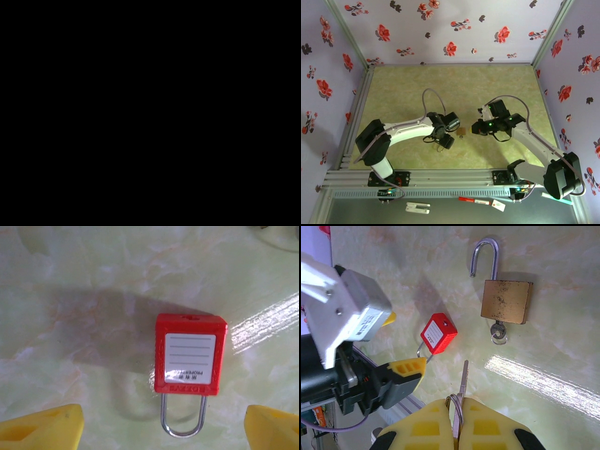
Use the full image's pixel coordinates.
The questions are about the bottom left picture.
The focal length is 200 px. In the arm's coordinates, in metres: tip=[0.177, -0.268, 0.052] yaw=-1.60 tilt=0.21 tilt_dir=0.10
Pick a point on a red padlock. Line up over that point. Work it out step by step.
Red padlock: at (189, 355)
Where the gripper would land: (164, 380)
Gap right in the image ≈ 0.014 m
Gap up in the image ≈ 0.016 m
Image right, in the arm's axes = (cos(yaw), sin(yaw)) = (cos(-1.60), sin(-1.60)) = (-0.029, -1.000)
Image up, in the arm's axes = (-sin(yaw), cos(yaw)) = (1.000, -0.029)
Move = gap right * image right + gap up * image up = 0.014 * (-0.029, -1.000) + 0.016 * (1.000, -0.029) = (0.016, -0.014) m
New position = tip + move = (0.177, -0.268) + (0.016, -0.014) = (0.193, -0.282) m
Distance to move = sqrt(0.016^2 + (-0.014)^2) = 0.021 m
Lined up to begin with (within 0.02 m)? 0.021 >= 0.02, so no
